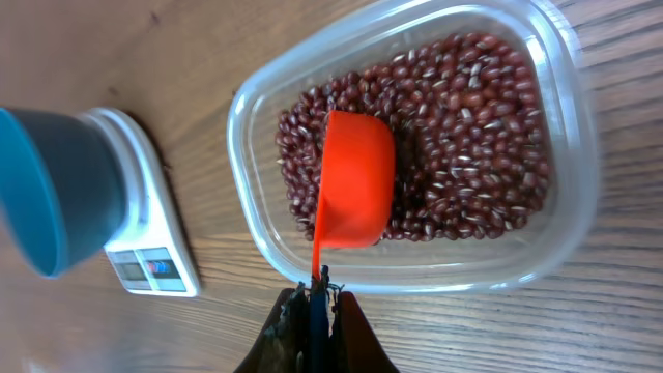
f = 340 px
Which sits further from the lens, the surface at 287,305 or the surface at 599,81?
The surface at 599,81.
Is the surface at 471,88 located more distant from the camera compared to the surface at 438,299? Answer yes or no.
No.
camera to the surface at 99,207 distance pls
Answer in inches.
11.9 inches.
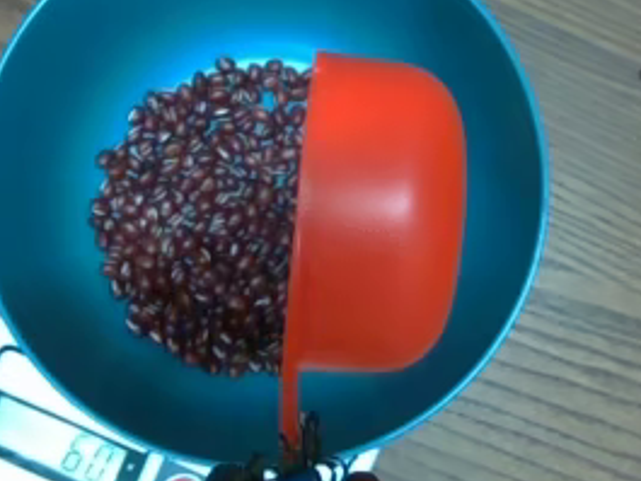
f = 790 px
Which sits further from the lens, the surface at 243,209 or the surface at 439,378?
The surface at 243,209.
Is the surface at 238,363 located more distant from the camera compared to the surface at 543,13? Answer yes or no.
No.
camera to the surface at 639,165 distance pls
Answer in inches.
13.4 inches.
